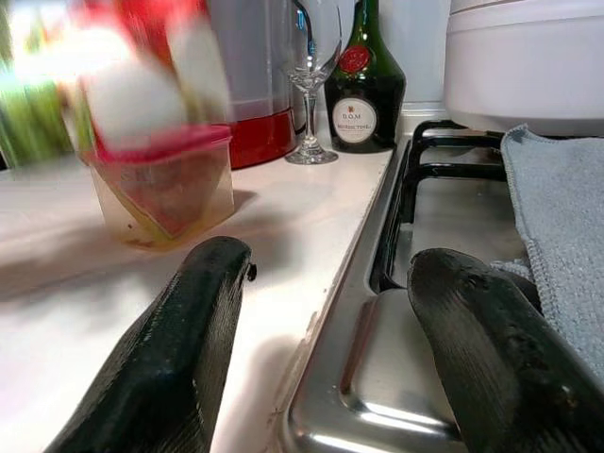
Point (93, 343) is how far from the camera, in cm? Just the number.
16.1
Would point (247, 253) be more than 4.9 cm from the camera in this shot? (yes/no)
Yes
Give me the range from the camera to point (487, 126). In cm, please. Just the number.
32.8
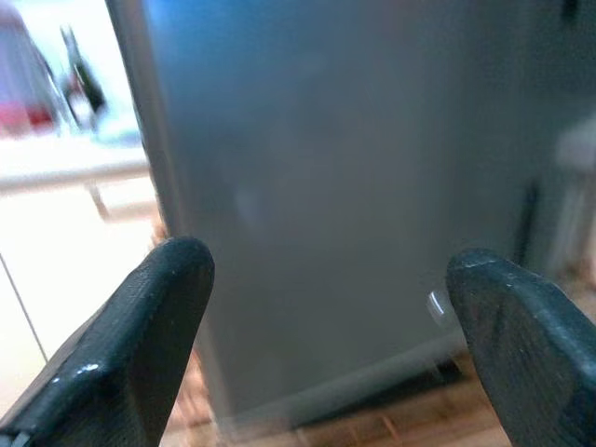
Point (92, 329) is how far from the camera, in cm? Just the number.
6.2
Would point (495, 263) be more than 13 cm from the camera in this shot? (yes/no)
No
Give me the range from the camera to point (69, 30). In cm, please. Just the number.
96.8
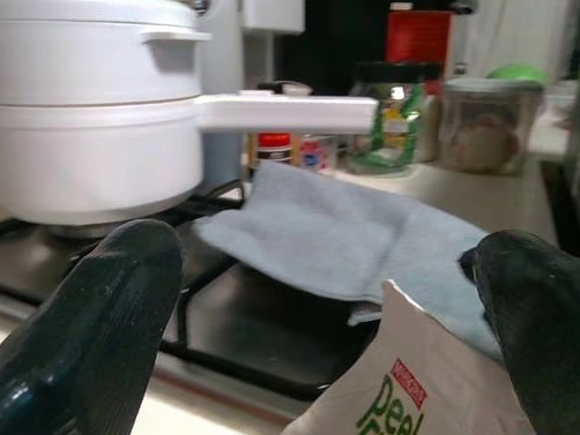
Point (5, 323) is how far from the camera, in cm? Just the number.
32.7
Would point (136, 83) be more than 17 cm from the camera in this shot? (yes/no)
Yes
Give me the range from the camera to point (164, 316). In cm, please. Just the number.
8.7
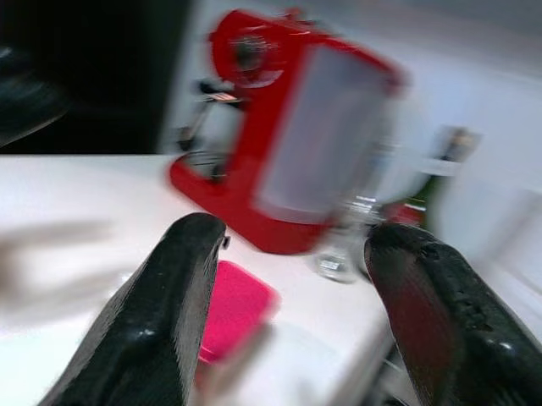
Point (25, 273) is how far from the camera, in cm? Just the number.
26.7
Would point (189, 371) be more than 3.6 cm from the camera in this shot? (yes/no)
Yes
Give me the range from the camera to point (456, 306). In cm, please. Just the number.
6.1
